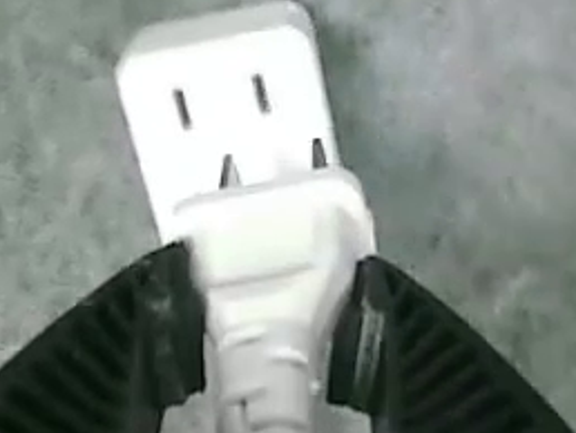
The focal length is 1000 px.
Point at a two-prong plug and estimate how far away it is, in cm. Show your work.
Location: (257, 226)
Edges: (268, 185), (310, 427)
Apparent size = √((310 − 268)² + (427 − 185)²) = 246 px
True size ≈ 3.1 cm
Depth = focal length × true size / apparent size = 1000 × 3.1 / 246 = 12.6 cm
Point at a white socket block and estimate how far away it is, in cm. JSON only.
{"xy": [226, 94], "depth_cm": 15.0}
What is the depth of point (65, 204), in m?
0.176
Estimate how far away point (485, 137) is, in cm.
17.7
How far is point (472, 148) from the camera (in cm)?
17.7
